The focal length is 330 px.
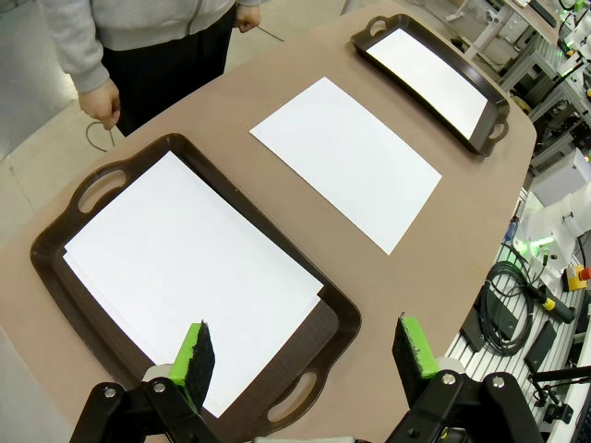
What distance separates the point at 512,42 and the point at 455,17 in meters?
0.896

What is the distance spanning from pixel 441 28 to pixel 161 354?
330.0cm

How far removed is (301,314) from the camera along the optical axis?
1.422 ft

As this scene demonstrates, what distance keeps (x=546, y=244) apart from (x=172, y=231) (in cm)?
89.4

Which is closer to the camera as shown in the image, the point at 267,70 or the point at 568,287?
the point at 267,70

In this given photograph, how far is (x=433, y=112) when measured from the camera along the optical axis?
2.050 feet

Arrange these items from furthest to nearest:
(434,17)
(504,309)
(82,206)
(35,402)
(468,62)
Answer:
(434,17) → (35,402) → (468,62) → (504,309) → (82,206)

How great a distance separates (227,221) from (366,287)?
0.220m

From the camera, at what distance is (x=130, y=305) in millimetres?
385

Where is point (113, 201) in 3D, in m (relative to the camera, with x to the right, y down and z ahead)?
(-0.255, -0.031, 0.425)

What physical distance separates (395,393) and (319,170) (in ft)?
1.189

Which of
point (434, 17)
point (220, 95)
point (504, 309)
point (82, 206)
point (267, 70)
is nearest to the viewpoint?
point (82, 206)

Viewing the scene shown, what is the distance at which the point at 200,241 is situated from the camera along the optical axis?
437 millimetres

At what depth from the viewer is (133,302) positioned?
38.7 cm

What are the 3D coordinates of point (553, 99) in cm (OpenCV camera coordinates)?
(163.8, -78.2, 152.8)

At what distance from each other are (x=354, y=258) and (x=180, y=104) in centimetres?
37.4

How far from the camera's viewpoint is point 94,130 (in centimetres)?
139.6

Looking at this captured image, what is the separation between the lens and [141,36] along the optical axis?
50.2 cm

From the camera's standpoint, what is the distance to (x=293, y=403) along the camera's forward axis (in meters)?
0.384

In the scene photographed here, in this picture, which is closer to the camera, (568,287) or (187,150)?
(187,150)

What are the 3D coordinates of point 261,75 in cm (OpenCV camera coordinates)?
(-5.8, -27.4, 57.3)

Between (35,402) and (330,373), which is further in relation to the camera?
(35,402)

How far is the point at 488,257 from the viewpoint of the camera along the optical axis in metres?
0.551
